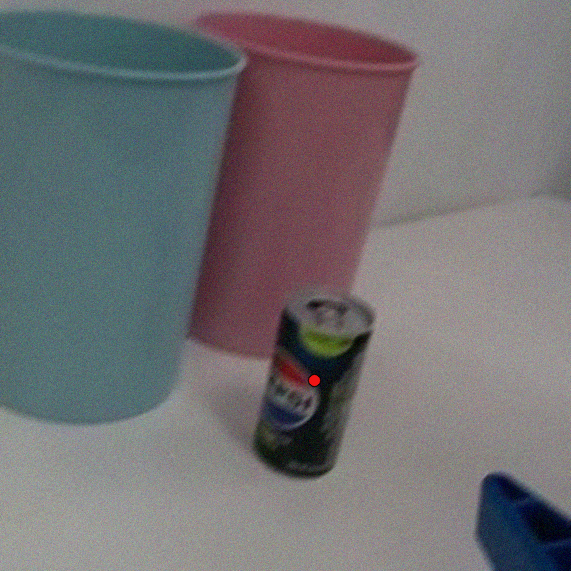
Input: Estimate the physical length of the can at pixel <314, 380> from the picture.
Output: 11.0 cm
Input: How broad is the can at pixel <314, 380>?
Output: 4.8 cm
